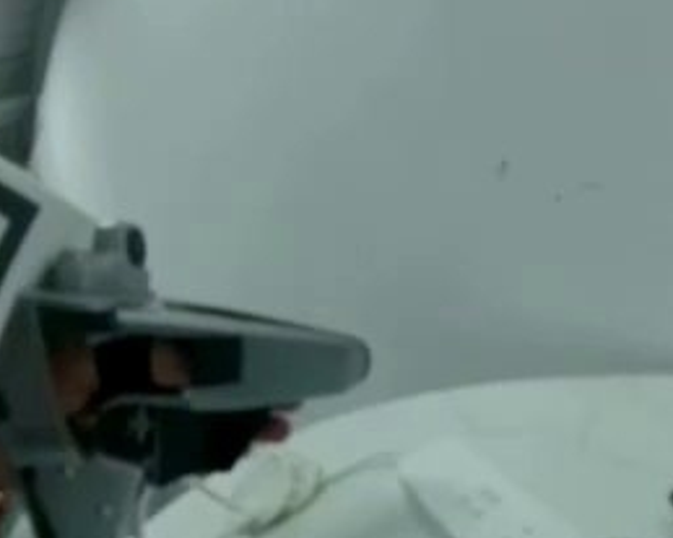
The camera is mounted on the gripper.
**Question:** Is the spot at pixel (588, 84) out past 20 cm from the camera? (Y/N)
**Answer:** Y

